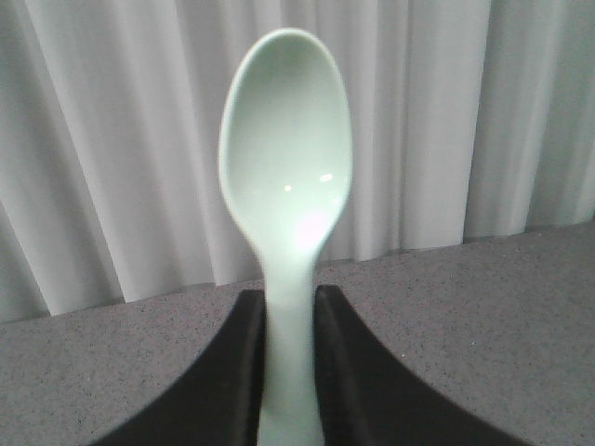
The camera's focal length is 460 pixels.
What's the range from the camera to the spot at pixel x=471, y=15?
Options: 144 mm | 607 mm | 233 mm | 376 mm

607 mm

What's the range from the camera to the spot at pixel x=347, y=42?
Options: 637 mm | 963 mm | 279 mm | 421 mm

637 mm

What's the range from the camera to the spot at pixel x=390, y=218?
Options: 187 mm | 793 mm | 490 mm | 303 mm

793 mm

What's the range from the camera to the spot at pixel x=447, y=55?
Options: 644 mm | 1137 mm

644 mm

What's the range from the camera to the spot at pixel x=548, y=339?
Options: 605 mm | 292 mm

605 mm

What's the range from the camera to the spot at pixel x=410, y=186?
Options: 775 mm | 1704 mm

775 mm

